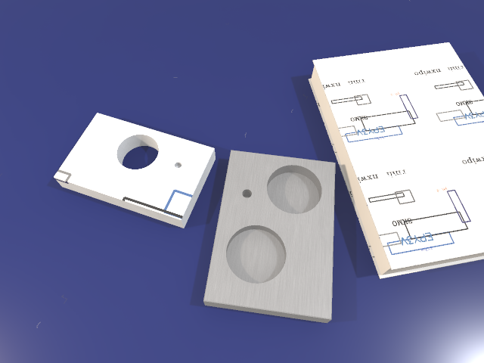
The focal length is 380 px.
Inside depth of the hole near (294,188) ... 1 cm
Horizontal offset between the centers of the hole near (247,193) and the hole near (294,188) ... 3 cm
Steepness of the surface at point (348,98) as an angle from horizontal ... 0 degrees
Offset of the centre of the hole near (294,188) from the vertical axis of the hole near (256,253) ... 5 cm
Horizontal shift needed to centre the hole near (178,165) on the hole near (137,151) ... 3 cm
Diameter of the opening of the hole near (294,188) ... 4 cm
